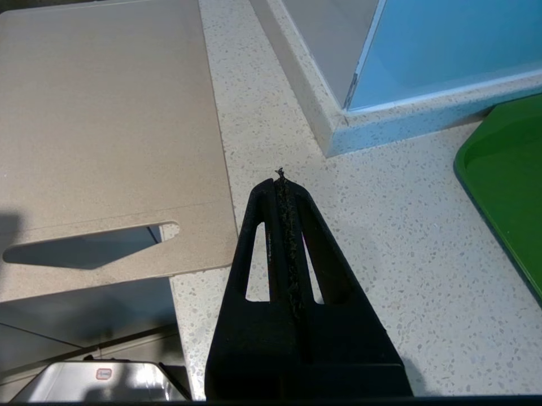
(1) Which of the point at (348, 26) and the cutting board at (96, 129) is at the front, depth-wise?
Solution: the point at (348, 26)
(2) From the camera, how far is the point at (464, 354)?
Solution: 27.7 centimetres
(3) Quick one: depth of the point at (191, 352)?
Solution: 26.6 centimetres
(4) farther from camera: the point at (433, 358) than the point at (380, 247)? (Y/N)
Solution: N
(5) Tell me how far into the scene the point at (418, 271) sits, measured from the camera.
Solution: 30.7 centimetres
(6) Estimate the distance between the camera and the point at (261, 279).
Solution: 29.4 centimetres
